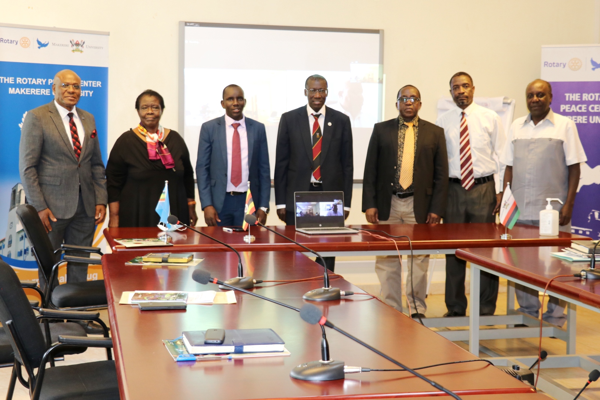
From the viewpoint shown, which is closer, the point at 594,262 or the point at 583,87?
the point at 594,262

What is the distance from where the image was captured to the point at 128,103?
5.24m

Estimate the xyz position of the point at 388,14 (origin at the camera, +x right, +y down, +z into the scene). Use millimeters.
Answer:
(883, -1843, 5676)

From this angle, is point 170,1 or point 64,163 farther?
point 170,1

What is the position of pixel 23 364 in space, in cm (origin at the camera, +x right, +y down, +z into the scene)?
(-88, 53, 182)

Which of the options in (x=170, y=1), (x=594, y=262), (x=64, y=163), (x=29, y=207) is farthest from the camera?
(x=170, y=1)

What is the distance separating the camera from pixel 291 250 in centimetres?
327

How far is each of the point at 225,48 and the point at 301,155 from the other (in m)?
1.68

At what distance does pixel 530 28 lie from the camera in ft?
19.5

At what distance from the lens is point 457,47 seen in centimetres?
581

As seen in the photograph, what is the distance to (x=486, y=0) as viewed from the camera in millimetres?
5848

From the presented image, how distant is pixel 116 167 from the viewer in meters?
4.18

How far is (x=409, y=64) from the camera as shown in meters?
5.73

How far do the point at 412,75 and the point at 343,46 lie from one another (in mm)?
763

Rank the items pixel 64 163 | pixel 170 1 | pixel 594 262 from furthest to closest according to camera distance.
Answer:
pixel 170 1 > pixel 64 163 > pixel 594 262

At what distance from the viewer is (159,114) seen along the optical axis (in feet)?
14.0

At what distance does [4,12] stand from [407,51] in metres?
3.72

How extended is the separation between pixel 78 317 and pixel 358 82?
4158 millimetres

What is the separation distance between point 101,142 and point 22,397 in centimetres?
254

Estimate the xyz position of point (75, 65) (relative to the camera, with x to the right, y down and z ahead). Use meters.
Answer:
(-1.92, -1.14, 4.86)

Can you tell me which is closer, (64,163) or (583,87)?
(64,163)

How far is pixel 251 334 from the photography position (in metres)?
1.57

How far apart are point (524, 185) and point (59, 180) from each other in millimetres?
3480
